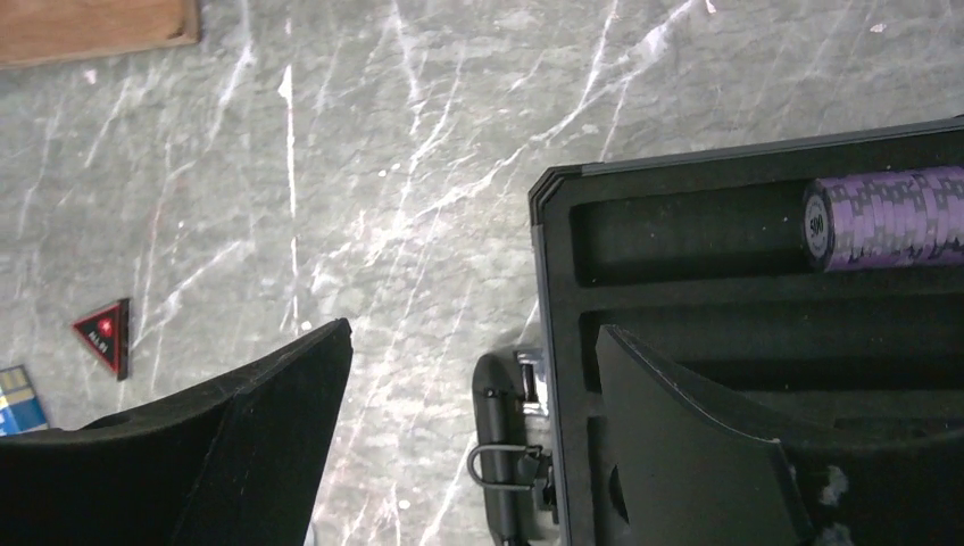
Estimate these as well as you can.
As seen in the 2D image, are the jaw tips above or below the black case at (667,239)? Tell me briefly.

In the 2D image, the jaw tips are below the black case at (667,239).

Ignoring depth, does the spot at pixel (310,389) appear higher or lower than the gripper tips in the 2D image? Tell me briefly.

In the 2D image, the spot at pixel (310,389) appears lower than the gripper tips.

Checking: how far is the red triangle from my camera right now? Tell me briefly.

0.395 m.

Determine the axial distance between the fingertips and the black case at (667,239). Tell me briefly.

0.088 m more.

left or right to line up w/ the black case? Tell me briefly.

Right, no doubt.

